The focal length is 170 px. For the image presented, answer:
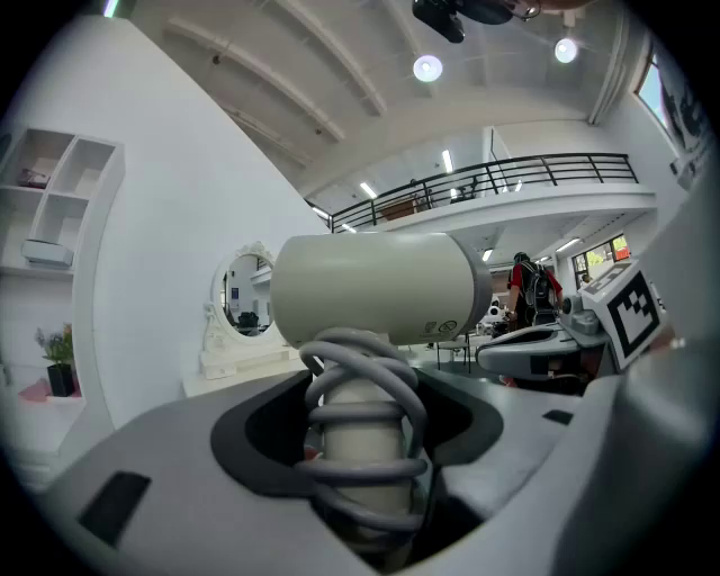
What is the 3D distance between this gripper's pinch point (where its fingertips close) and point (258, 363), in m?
1.15

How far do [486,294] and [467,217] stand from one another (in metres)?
3.32

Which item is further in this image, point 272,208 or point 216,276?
point 272,208

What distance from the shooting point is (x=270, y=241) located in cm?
121.5

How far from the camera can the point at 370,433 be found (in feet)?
0.22

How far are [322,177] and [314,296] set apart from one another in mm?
5963

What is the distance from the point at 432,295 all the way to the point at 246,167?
1.67m

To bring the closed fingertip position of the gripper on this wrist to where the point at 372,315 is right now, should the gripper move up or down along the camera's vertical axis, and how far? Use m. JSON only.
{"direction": "up", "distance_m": 0.038}

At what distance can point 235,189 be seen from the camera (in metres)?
0.98

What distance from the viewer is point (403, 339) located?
0.336 ft

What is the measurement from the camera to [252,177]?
1.10 m

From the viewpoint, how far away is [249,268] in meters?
1.08

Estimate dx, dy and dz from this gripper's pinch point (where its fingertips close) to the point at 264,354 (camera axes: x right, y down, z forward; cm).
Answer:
(-61.3, 37.6, 85.5)

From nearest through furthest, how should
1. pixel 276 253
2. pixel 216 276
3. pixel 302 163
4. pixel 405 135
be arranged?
1. pixel 216 276
2. pixel 276 253
3. pixel 405 135
4. pixel 302 163

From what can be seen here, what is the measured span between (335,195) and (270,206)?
199.27 inches

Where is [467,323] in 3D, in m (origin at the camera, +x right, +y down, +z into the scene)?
(0.074, 0.024, 0.104)

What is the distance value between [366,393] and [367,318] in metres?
0.04

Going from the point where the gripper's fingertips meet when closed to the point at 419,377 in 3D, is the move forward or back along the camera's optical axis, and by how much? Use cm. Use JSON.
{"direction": "back", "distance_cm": 2.2}

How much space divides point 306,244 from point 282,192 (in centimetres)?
166.5

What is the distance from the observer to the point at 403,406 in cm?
7.3

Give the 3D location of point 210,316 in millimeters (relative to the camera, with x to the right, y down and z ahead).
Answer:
(-879, 171, 811)

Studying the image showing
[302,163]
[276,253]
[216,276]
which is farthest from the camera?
[302,163]

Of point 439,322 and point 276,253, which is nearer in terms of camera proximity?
point 439,322

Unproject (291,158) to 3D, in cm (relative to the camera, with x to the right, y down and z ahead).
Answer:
(-215.1, -413.6, 442.5)

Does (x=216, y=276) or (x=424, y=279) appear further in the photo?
(x=216, y=276)

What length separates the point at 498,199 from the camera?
7.244 ft

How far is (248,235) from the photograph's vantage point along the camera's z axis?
3.475ft
